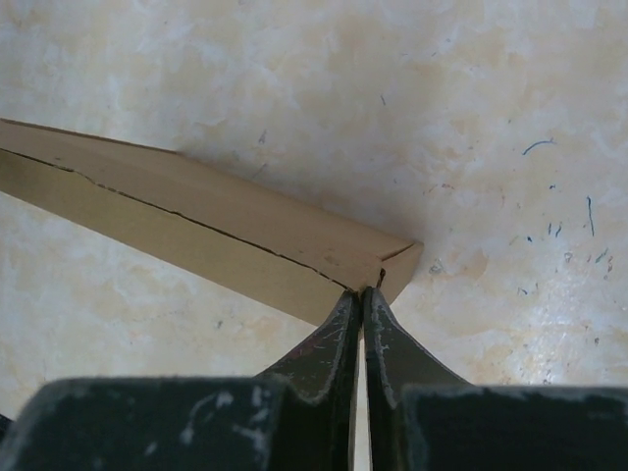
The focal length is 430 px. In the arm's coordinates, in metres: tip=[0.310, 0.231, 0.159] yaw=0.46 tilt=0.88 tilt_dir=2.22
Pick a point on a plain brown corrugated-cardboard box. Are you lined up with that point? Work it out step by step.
Plain brown corrugated-cardboard box: at (277, 249)
Spot straight below the gripper: (411, 267)
Offset right in the picture ≈ -0.034 m
Offset up in the picture ≈ 0.016 m
Picture right, in the arm's axes = (cos(yaw), sin(yaw)) = (cos(0.46), sin(0.46)) = (0.896, 0.444)
Picture up, in the arm's axes = (-sin(yaw), cos(yaw)) = (-0.444, 0.896)
Move = offset right × picture right + offset up × picture up = -0.034 × (0.896, 0.444) + 0.016 × (-0.444, 0.896) = (-0.038, -0.001) m
Goal = tip + move = (0.310, 0.231) + (-0.038, -0.001) = (0.272, 0.230) m
Length of the move = √((-0.038)² + (-0.001)²) = 0.038 m
Lined up (within 0.02 m)? 0.038 ≥ 0.02, so no
